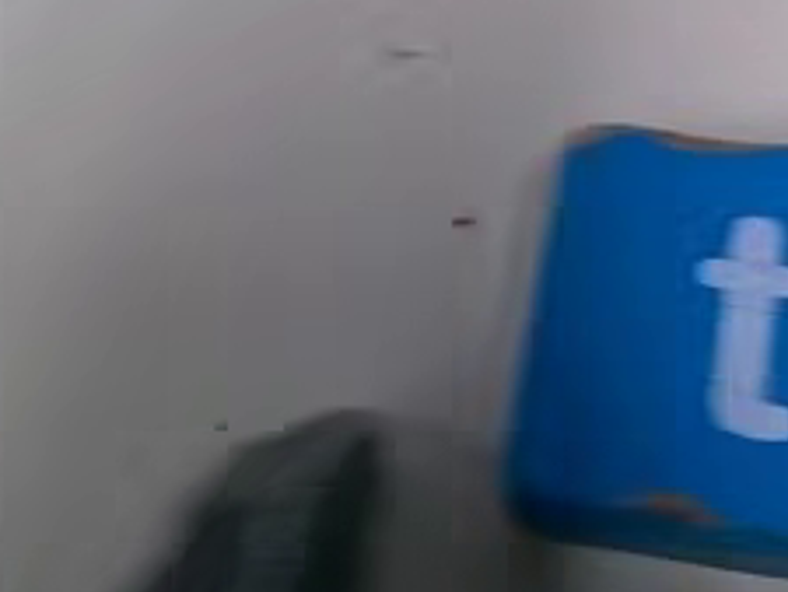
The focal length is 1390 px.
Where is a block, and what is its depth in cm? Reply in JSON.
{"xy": [744, 394], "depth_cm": 9.6}
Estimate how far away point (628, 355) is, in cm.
9.8
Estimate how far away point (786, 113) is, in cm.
11.9
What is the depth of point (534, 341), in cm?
10.0
